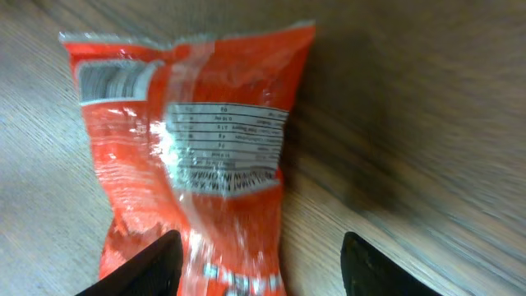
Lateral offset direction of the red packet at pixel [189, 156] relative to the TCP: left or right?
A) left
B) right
A

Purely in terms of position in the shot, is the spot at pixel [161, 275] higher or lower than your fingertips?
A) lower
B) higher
A

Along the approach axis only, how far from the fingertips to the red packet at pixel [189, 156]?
6 mm.

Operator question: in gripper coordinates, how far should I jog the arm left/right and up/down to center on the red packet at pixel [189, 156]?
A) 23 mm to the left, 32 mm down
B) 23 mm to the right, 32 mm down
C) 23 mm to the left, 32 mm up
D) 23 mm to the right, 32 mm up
C

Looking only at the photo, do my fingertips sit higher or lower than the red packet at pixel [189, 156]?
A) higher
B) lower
B

